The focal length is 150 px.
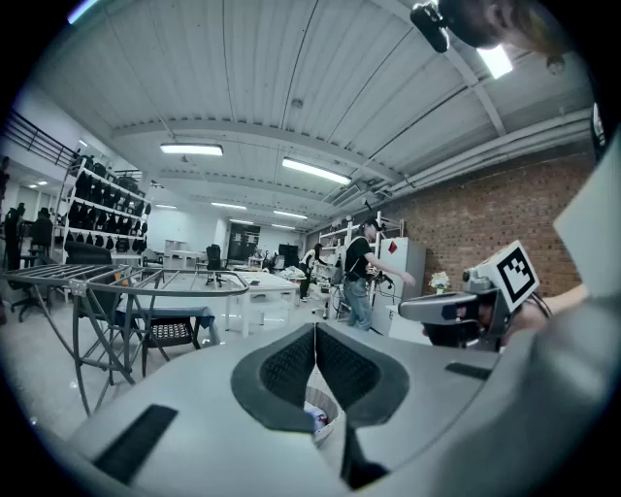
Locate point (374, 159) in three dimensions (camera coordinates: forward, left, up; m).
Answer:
(2.275, -1.089, 1.618)

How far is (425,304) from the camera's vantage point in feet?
0.496

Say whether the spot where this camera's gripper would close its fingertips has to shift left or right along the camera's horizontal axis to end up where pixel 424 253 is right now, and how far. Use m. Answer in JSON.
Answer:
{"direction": "right", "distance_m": 1.774}

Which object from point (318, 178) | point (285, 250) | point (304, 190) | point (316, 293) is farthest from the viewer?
point (285, 250)

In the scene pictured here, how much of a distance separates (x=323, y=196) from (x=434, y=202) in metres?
2.895

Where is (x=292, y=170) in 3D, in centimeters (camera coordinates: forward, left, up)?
(299.9, 46.1, 176.4)

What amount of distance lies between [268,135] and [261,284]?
2.067m

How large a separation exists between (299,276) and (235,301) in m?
1.462

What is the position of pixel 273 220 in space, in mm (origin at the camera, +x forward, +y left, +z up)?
(5050, 1431, 1027)

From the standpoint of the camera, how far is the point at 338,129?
1.748 metres

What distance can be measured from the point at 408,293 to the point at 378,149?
231.5 centimetres

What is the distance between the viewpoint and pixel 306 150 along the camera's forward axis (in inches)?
91.04

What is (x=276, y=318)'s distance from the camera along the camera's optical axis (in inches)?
91.00

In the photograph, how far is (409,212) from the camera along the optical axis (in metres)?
2.477

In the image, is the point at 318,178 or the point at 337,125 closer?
the point at 337,125

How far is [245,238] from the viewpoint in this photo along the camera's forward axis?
5151 millimetres

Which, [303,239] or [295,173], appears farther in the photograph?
[303,239]

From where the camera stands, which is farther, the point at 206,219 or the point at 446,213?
the point at 206,219

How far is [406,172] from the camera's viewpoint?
2407mm

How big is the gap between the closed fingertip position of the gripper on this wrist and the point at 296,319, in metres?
2.570

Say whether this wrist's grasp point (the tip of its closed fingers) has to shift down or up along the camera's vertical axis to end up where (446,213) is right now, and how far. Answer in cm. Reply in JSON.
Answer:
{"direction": "up", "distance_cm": 61.9}

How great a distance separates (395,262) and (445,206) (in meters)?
1.242

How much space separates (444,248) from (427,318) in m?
2.462

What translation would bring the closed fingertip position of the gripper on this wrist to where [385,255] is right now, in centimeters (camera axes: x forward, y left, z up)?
(208.8, -114.9, -4.5)

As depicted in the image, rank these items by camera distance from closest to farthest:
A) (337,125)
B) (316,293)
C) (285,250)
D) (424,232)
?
1. (337,125)
2. (424,232)
3. (316,293)
4. (285,250)

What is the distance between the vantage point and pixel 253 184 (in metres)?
3.579

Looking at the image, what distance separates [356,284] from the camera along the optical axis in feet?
5.020
